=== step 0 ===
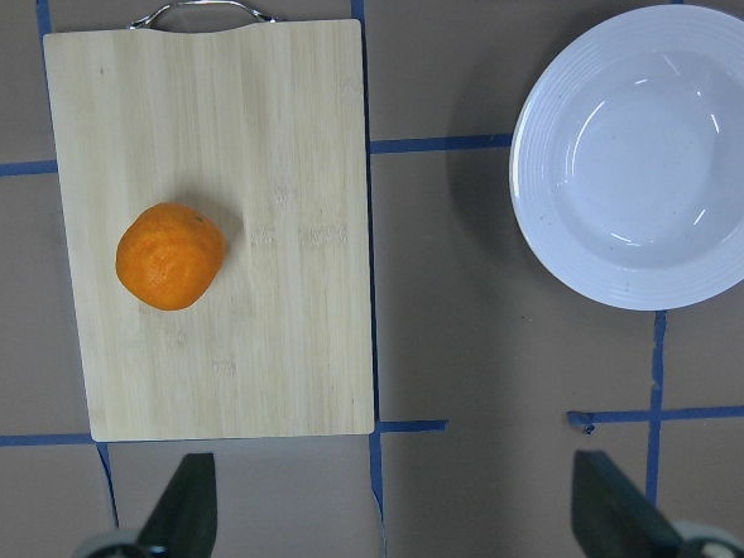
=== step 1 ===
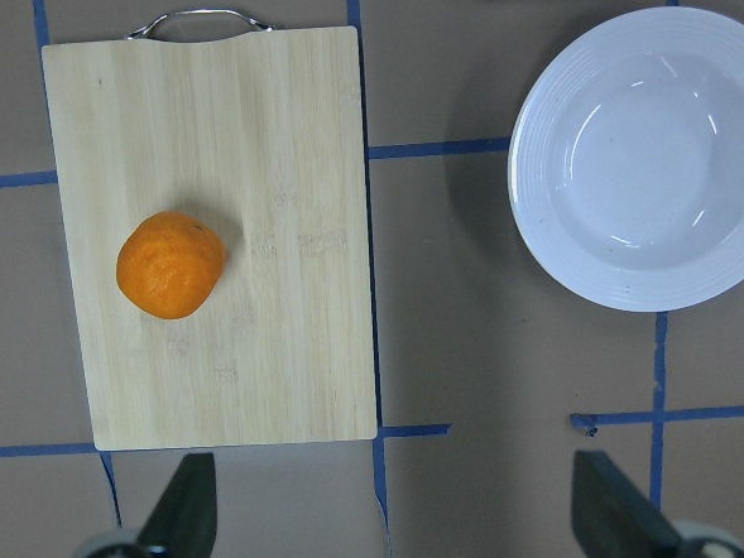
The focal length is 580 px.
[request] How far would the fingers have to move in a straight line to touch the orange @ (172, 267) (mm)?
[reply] 287
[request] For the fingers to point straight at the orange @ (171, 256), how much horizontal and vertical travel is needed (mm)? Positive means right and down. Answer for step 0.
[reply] -133, -31
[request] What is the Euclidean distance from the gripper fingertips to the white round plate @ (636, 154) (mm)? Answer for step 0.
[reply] 391
